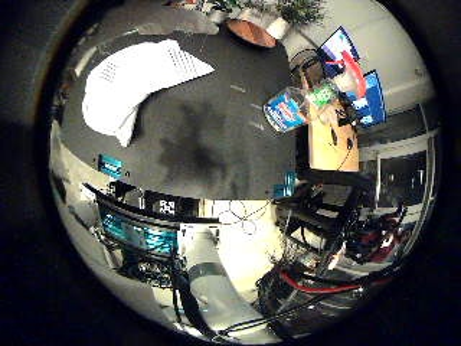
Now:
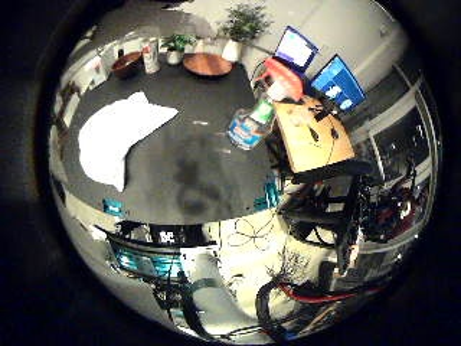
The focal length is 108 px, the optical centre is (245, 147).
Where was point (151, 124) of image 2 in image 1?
[180, 74]
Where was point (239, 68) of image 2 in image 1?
[281, 47]
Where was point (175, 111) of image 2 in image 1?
[210, 68]
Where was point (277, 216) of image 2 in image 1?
[270, 205]
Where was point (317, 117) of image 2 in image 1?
[340, 122]
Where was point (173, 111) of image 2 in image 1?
[208, 68]
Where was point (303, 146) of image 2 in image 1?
[323, 145]
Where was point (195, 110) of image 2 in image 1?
[231, 74]
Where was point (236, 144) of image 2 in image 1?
[271, 123]
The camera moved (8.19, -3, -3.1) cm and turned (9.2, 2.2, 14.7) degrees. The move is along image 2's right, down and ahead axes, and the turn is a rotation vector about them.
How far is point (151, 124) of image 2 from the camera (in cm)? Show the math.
Match in image 1: (180, 74)
Lens distortion: too large to triangulate
Estimated depth: about 27.7 cm
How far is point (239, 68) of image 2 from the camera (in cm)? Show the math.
Match in image 1: (281, 47)
Lens distortion: too large to triangulate
Estimated depth: about 63.1 cm
